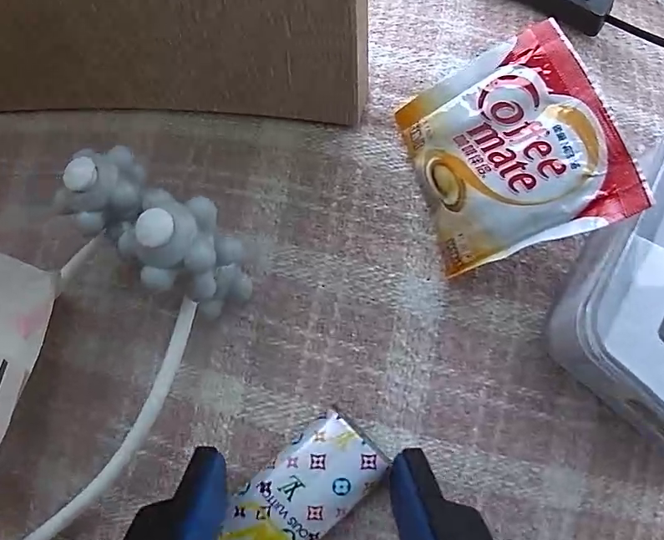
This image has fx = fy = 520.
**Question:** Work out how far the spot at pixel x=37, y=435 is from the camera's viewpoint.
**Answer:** 13.3 cm

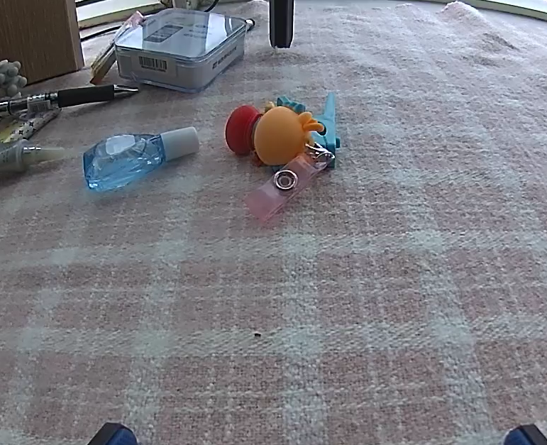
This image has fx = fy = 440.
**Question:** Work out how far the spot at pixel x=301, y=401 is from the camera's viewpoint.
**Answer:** 11.4 cm

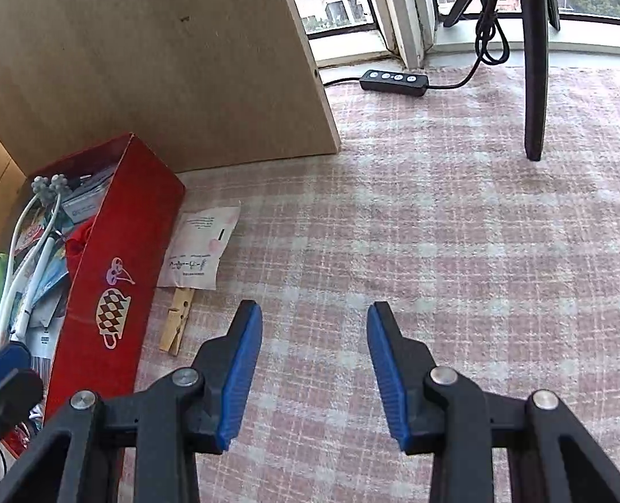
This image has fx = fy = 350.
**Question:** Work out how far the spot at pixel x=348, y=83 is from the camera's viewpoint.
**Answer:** 33.7 cm

